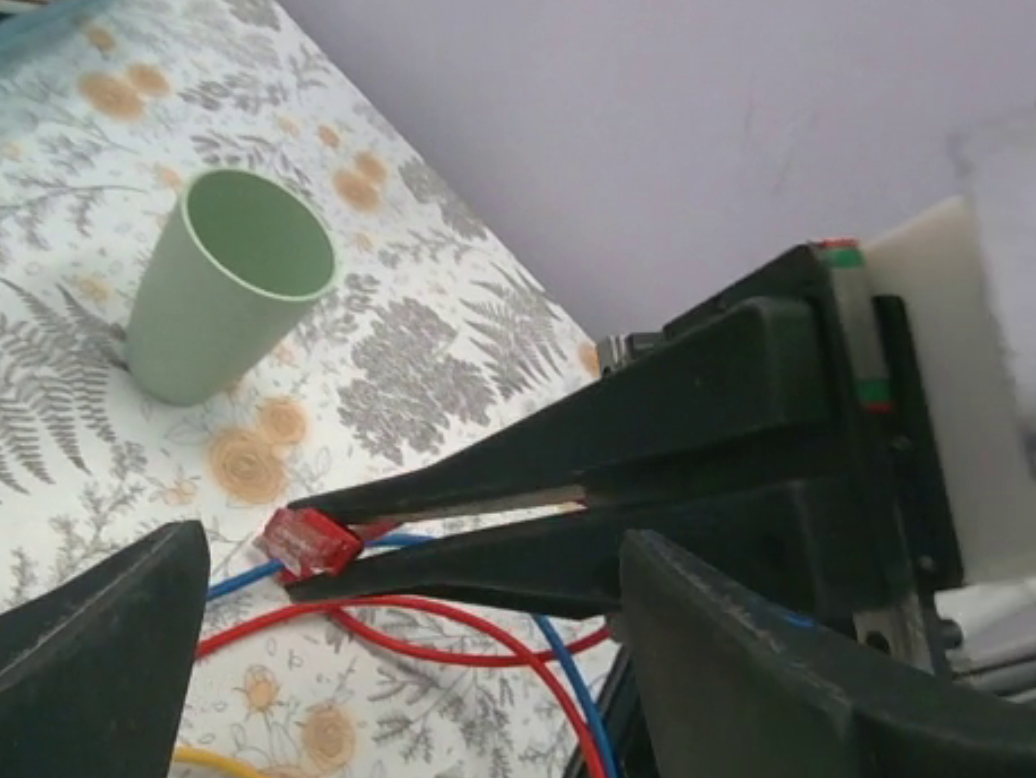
Does the green cup fit in 4.8 cm of space side to side? True or false? False
Let me know the length of the green cup. Around 11.6 cm
